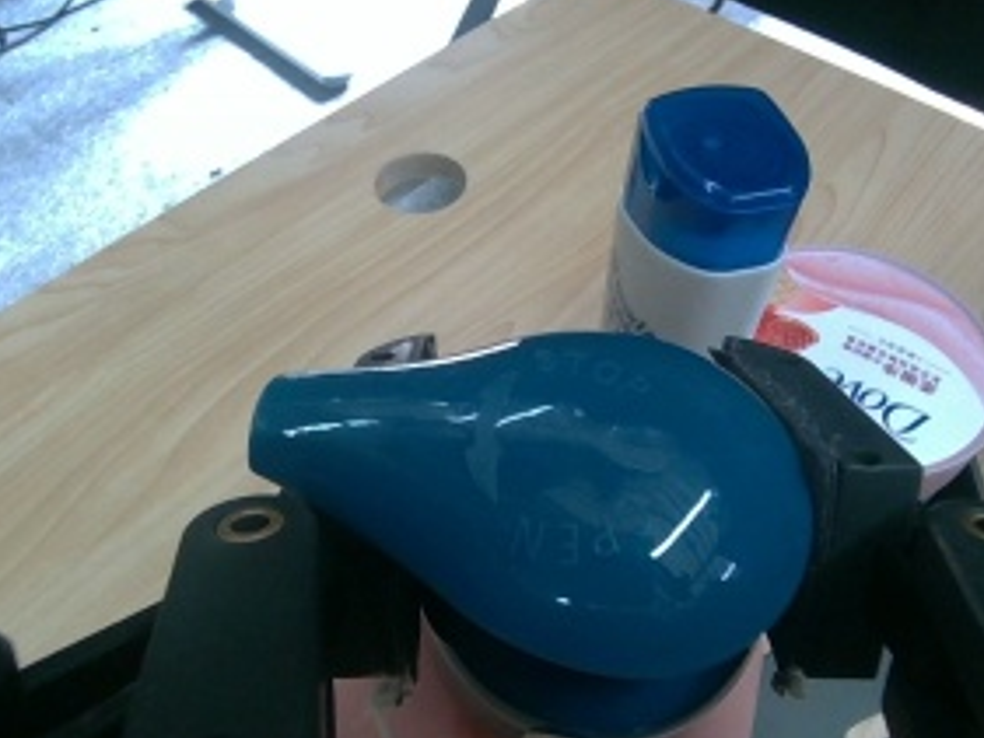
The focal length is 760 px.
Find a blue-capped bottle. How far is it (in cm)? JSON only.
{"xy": [723, 173], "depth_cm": 15.8}
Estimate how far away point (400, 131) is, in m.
0.437
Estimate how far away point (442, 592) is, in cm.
7.5
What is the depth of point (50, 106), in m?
1.473
